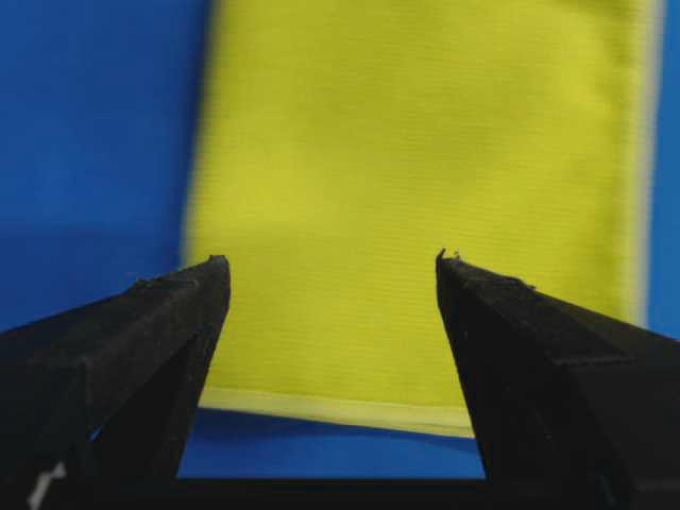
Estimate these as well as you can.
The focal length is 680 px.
Operator: Camera distance of the towel at (x=425, y=159)?
Robot: 234 millimetres
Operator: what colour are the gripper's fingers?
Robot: the gripper's fingers are black.
Operator: How far away from the viewer does the surface at (x=354, y=220) sit?
Robot: 231 millimetres
Operator: Is the surface at (x=219, y=156) at a shallower depth than the surface at (x=147, y=447)? Write 1 for yes and 0 for no.
Robot: 0
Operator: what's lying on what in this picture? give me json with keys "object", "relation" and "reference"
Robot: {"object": "yellow cloth", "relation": "on", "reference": "blue surface"}
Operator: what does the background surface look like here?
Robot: it's a plain blue surface.
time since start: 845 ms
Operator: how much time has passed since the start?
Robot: 845 ms
